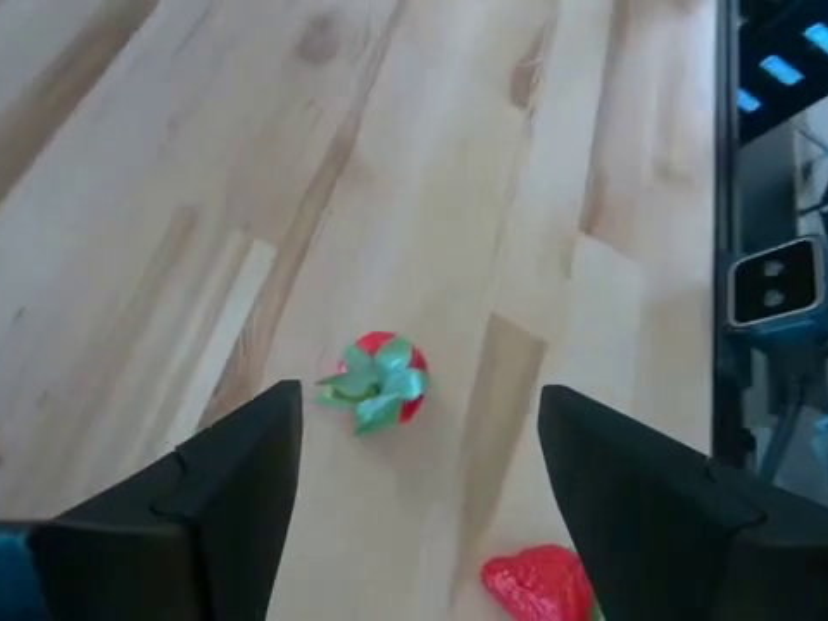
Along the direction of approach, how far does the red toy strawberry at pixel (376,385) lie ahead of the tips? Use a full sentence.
The approach-axis offset between the TCP and the red toy strawberry at pixel (376,385) is 6.9 centimetres.
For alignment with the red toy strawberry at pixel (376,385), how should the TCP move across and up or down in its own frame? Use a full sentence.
The sideways and vertical offset from the gripper's axis to the red toy strawberry at pixel (376,385) is 0.7 centimetres to the left and 2.9 centimetres down.
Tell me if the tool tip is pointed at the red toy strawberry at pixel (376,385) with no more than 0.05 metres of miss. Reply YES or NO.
YES
